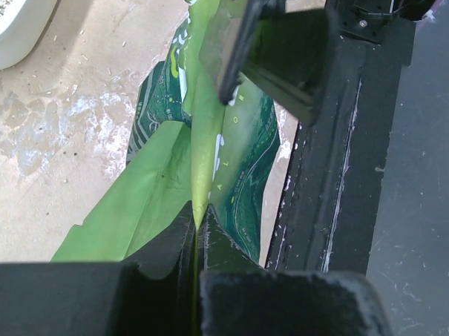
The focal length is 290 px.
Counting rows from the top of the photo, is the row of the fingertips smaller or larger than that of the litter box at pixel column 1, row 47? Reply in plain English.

The row number is larger for the fingertips.

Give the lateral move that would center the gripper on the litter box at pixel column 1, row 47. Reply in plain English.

For the litter box: 180 mm to the left.

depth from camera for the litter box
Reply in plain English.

The depth is 252 mm.

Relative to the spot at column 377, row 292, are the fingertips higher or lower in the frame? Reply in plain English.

The fingertips are higher in the frame.

